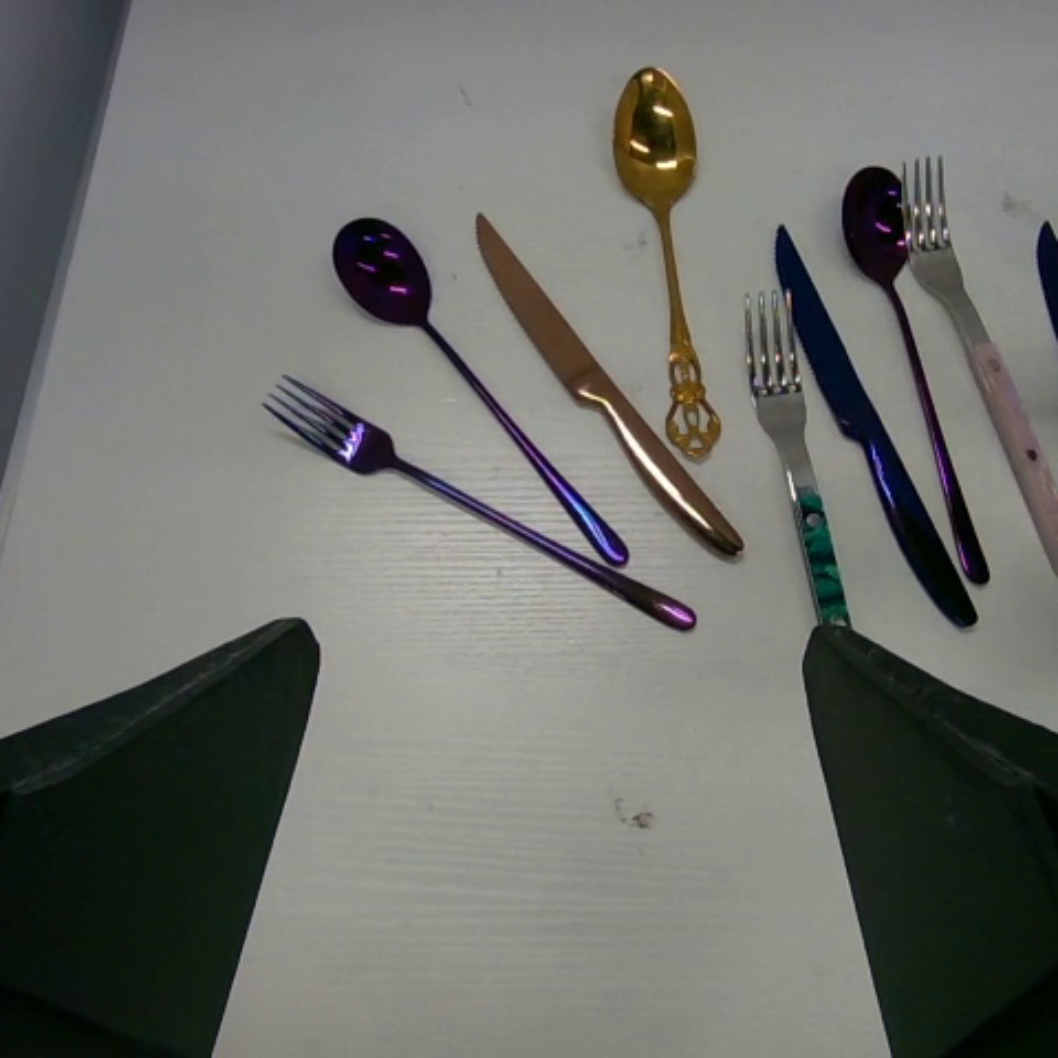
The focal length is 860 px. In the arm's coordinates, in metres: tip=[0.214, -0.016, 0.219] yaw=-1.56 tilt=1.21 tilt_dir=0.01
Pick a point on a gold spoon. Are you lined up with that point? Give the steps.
Gold spoon: at (655, 144)
Spot straight below the gripper: (575, 755)
Gap right in the picture ≈ 0.036 m
Gap up in the picture ≈ 0.290 m
Picture right, in the arm's axes = (cos(yaw), sin(yaw)) = (cos(-1.56), sin(-1.56)) = (0.011, -1.000)
Picture up, in the arm's axes = (-sin(yaw), cos(yaw)) = (1.000, 0.011)
Move = gap right · picture right + gap up · picture up = 0.036 · (0.011, -1.000) + 0.290 · (1.000, 0.011) = (0.290, -0.033) m
Goal = tip + move = (0.214, -0.016) + (0.290, -0.033) = (0.504, -0.049) m
Length of the move = √(0.290² + (-0.033)²) = 0.292 m
Lined up (within 0.02 m)? 0.292 ≥ 0.02, so no
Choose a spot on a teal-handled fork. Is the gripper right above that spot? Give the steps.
Teal-handled fork: at (787, 428)
Spot straight below the gripper: (575, 755)
Gap right in the picture ≈ 0.097 m
Gap up in the picture ≈ 0.147 m
Picture right, in the arm's axes = (cos(yaw), sin(yaw)) = (cos(-1.56), sin(-1.56)) = (0.011, -1.000)
Picture up, in the arm's axes = (-sin(yaw), cos(yaw)) = (1.000, 0.011)
Move = gap right · picture right + gap up · picture up = 0.097 · (0.011, -1.000) + 0.147 · (1.000, 0.011) = (0.148, -0.095) m
Goal = tip + move = (0.214, -0.016) + (0.148, -0.095) = (0.362, -0.111) m
Length of the move = √(0.148² + (-0.095)²) = 0.176 m
Lined up (within 0.02 m)? 0.176 ≥ 0.02, so no
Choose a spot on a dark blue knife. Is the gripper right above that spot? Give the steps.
Dark blue knife: at (865, 428)
Spot straight below the gripper: (575, 755)
Gap right in the picture ≈ 0.132 m
Gap up in the picture ≈ 0.147 m
Picture right, in the arm's axes = (cos(yaw), sin(yaw)) = (cos(-1.56), sin(-1.56)) = (0.011, -1.000)
Picture up, in the arm's axes = (-sin(yaw), cos(yaw)) = (1.000, 0.011)
Move = gap right · picture right + gap up · picture up = 0.132 · (0.011, -1.000) + 0.147 · (1.000, 0.011) = (0.148, -0.130) m
Goal = tip + move = (0.214, -0.016) + (0.148, -0.130) = (0.362, -0.146) m
Length of the move = √(0.148² + (-0.130)²) = 0.197 m
Lined up (within 0.02 m)? 0.197 ≥ 0.02, so no
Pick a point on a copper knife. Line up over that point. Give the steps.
Copper knife: at (600, 397)
Spot straight below the gripper: (575, 755)
Gap right in the picture ≈ 0.010 m
Gap up in the picture ≈ 0.161 m
Picture right, in the arm's axes = (cos(yaw), sin(yaw)) = (cos(-1.56), sin(-1.56)) = (0.011, -1.000)
Picture up, in the arm's axes = (-sin(yaw), cos(yaw)) = (1.000, 0.011)
Move = gap right · picture right + gap up · picture up = 0.010 · (0.011, -1.000) + 0.161 · (1.000, 0.011) = (0.161, -0.008) m
Goal = tip + move = (0.214, -0.016) + (0.161, -0.008) = (0.375, -0.024) m
Length of the move = √(0.161² + (-0.008)²) = 0.161 m
Lined up already (within 0.02 m)? 0.161 ≥ 0.02, so no
